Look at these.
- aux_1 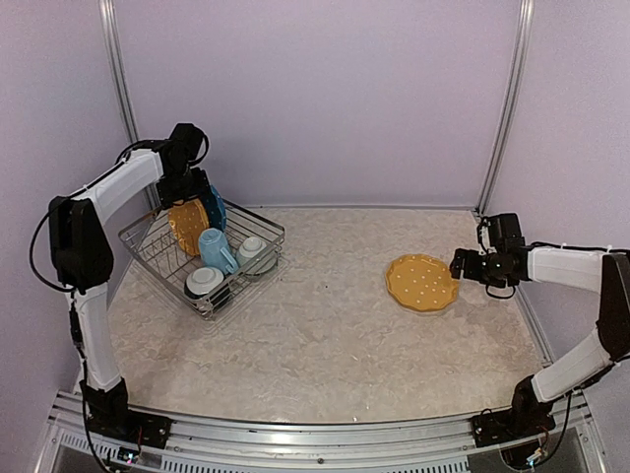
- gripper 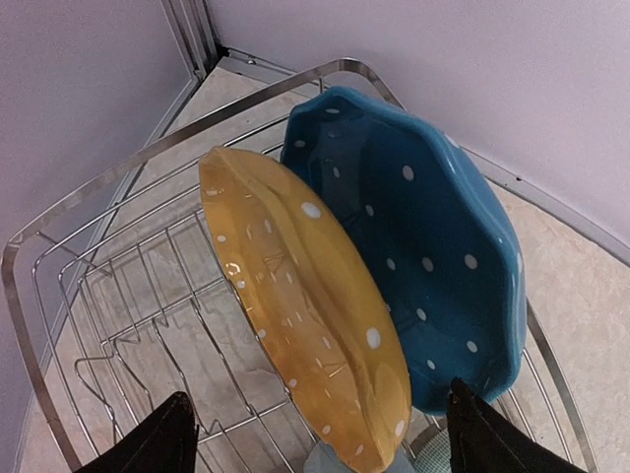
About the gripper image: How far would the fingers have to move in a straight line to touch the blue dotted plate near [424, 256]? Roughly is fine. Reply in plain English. Distance from the fingertips to the blue dotted plate near [424, 256]: 9cm.
